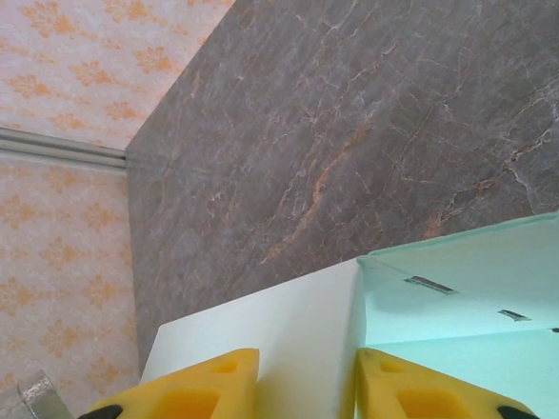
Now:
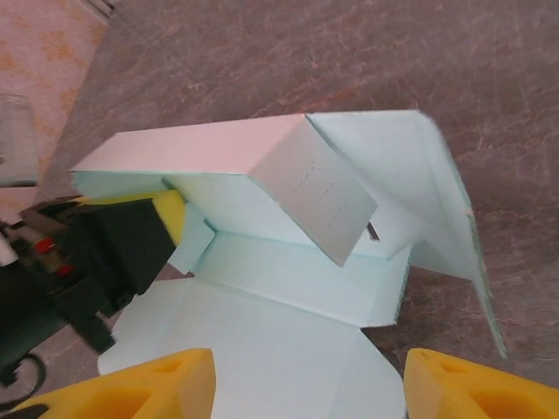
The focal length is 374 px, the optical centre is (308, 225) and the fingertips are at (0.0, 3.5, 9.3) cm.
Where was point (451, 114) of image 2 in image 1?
[496, 95]
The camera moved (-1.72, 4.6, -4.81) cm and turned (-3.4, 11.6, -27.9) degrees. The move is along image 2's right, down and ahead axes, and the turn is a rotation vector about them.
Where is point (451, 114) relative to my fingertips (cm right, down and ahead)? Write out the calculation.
Match in image 1: (496, 95)
Lens distortion: small
With the camera's turn undone = (496, 95) rotated by (3.4, -11.6, 27.9) degrees = (453, 162)
Disparity in y = 162 - 114 = 48 px
Pixels from centre = 162 - 225 = -63 px
Depth = (focal length * move down - pixels from centre * move ahead) / disparity = (374 * 4.6 - (-63) * (-4.81)) / 48 = (1720.4 - 303.03) / 48 = 1417.37 / 48 = 29.5 cm
Right of the camera = (x - centre x) * depth / focal length = (451 - 308) * 29.5 / 374 = 11.3 cm
Down from the camera = (y - centre y) * depth / focal length = (114 - 225) * 29.5 / 374 = -8.8 cm
From the fingertips = (right, down, depth) - fingertips = (11.3, -8.8, 29.5) - (0.0, 3.5, 9.3) = (11.3, -12.3, 20.2) cm
If I closed now, would that point be between the fingertips? no
